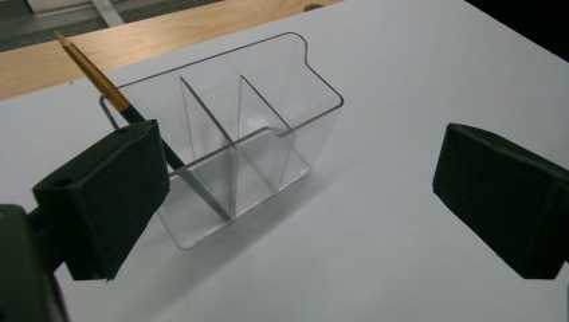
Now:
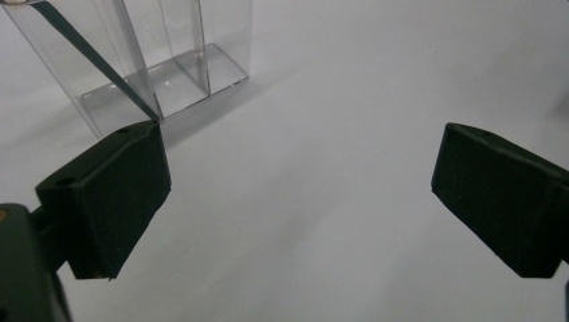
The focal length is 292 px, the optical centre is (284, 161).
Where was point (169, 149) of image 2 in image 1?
[240, 253]
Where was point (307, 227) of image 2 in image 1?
out of view
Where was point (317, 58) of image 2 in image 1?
[374, 148]
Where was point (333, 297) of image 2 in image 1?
out of view
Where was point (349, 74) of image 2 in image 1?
[405, 168]
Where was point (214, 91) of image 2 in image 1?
[280, 188]
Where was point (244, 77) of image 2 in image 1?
[308, 169]
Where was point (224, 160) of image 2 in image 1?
[293, 268]
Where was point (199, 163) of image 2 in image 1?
[269, 270]
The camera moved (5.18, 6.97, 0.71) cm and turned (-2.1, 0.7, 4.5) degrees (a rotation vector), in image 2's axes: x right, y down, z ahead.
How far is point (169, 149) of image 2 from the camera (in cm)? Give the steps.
In image 1: (240, 253)
Lens distortion: small
With the camera's turn undone = (240, 253) rotated by (2.1, -0.7, -4.5) degrees = (244, 245)
Shift in y = 245 - 149 = 96 px
Pixels from centre = 245 - 161 = 84 px
Depth = (focal length · move down - pixels from centre · move ahead) / shift = (292 · 6.97 - 84 · 0.71) / 96 = (2035.24 - 59.64) / 96 = 1975.6 / 96 = 20.6 cm
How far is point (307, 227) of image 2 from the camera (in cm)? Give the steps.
In image 1: out of view, so can't triangulate
Depth ≈ 18.6 cm
